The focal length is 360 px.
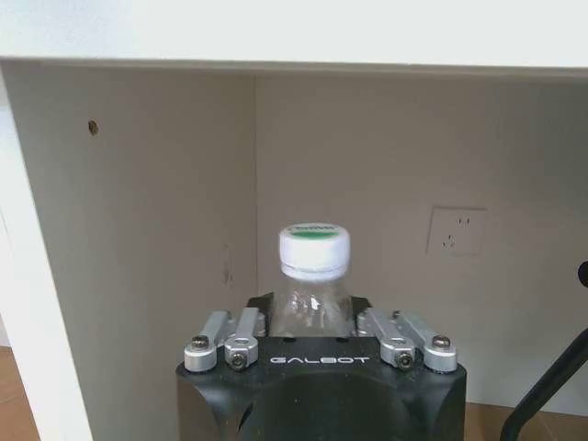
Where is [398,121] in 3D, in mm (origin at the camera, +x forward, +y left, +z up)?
(539, -164, 154)

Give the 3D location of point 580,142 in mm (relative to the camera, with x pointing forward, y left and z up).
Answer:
(526, -429, 121)

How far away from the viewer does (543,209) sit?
0.556 meters

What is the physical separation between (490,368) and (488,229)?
28.9 centimetres

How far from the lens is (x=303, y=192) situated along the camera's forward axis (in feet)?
1.936

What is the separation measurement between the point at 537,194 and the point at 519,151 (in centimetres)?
7.6

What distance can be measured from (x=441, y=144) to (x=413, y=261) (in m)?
0.197

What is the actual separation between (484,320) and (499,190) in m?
0.241

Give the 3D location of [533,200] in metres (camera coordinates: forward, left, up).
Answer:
(0.554, -0.379, 0.037)

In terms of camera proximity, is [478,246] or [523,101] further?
[478,246]

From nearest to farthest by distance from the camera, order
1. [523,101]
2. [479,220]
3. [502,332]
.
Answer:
[523,101] < [479,220] < [502,332]

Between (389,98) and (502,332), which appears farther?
(502,332)

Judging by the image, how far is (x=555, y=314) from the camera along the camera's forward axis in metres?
0.621

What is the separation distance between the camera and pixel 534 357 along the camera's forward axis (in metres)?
0.656

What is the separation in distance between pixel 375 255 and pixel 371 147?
18.3cm

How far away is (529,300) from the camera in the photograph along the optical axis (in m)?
0.617

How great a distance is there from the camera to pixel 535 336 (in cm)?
64.1

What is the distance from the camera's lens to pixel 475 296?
0.623 metres

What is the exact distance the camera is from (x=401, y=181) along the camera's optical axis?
56.6 cm

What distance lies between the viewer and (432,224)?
1.916ft

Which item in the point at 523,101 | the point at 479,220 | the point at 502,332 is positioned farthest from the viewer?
the point at 502,332

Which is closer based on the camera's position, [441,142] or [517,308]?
[441,142]

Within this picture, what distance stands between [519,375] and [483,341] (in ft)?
0.342
